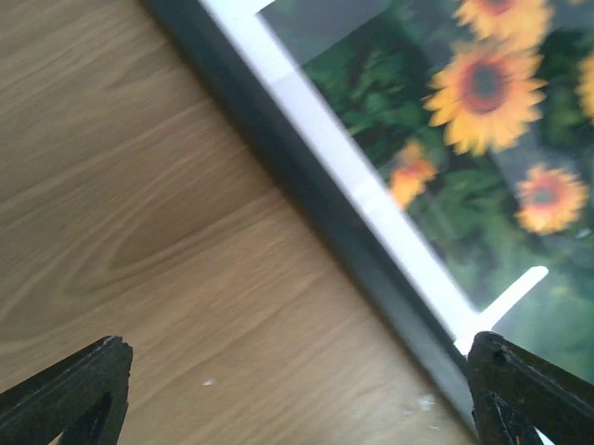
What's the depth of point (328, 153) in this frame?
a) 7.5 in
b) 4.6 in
a
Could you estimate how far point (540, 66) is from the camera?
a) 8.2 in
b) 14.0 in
a
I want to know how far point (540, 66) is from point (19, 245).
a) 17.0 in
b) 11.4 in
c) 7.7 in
b
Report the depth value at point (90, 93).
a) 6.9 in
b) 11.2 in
a
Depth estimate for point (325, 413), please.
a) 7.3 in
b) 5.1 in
a
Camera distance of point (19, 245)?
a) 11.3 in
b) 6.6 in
b
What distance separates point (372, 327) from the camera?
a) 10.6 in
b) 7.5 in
b
